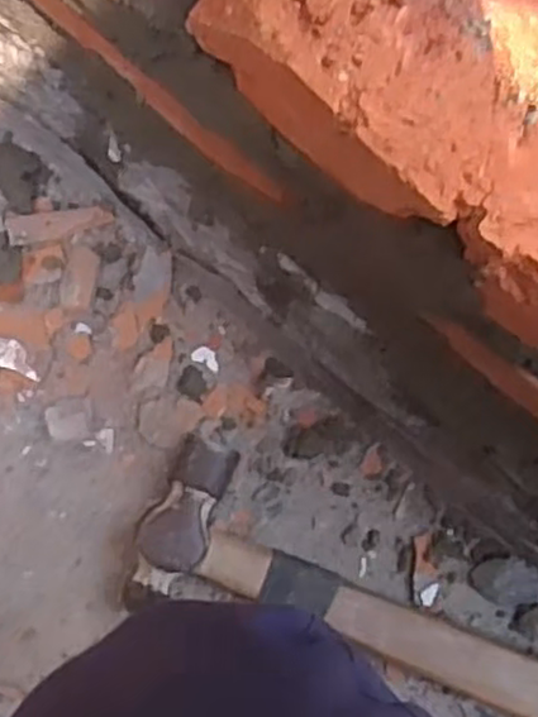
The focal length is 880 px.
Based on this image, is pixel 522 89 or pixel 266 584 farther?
pixel 266 584

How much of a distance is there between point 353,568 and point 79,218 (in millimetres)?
276

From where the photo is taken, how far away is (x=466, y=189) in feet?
1.073

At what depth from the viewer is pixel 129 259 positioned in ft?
1.778

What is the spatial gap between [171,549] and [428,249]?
23.9 cm

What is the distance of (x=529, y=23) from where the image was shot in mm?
333

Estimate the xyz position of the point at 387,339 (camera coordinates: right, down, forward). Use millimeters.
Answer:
(61, -10, 455)

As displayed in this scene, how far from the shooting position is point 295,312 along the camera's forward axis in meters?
0.485

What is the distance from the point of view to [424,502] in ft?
1.855

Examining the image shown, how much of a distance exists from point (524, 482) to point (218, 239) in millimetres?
208

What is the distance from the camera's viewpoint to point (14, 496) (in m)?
0.525

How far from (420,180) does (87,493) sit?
0.997 feet

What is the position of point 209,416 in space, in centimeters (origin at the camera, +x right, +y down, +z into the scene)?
(-3.7, 3.6, 54.4)

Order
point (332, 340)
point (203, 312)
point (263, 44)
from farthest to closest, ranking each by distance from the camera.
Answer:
point (203, 312)
point (332, 340)
point (263, 44)

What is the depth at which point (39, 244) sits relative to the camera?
0.530m

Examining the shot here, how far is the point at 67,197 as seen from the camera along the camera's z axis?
0.544 m

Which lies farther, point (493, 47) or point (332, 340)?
point (332, 340)

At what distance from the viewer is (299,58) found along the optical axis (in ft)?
1.045

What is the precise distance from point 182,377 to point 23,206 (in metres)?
0.141

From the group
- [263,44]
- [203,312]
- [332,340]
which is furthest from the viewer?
[203,312]

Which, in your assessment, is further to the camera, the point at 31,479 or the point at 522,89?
the point at 31,479

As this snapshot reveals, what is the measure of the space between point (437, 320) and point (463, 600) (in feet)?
0.772

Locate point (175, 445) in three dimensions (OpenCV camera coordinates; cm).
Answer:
(-5.7, 5.3, 53.3)
